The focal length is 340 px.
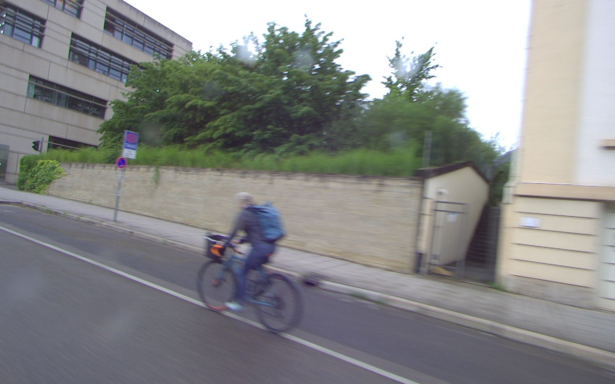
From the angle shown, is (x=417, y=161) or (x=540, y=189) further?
(x=417, y=161)

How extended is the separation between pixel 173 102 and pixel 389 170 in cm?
1231

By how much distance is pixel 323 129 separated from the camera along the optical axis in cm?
1512

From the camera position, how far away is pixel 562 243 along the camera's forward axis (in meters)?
8.03

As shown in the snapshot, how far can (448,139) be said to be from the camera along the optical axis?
37.7 feet

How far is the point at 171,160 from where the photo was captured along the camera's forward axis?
51.3 ft

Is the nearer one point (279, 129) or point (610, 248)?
point (610, 248)

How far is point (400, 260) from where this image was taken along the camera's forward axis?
938 cm

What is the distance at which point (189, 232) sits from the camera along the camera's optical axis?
12.1 metres

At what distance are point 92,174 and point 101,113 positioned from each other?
72.1 ft

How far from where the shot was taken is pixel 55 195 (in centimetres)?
2000

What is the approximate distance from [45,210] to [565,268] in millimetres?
17552

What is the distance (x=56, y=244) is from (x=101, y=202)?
36.2ft

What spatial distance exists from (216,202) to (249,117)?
4.77m

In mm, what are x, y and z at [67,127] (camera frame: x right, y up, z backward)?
(-20410, 5285, -29815)

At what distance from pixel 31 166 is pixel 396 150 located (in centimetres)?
2267

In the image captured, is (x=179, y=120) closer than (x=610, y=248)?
No

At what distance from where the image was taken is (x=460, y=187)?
1317 cm

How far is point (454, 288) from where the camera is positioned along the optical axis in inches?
319

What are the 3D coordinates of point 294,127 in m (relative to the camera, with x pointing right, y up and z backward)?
(-0.64, 3.11, -17.34)

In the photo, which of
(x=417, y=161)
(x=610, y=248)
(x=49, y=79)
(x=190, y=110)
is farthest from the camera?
(x=49, y=79)

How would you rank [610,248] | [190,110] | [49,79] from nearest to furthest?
[610,248] → [190,110] → [49,79]

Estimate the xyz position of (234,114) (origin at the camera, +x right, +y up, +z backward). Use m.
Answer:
(-3.53, 3.59, -16.82)
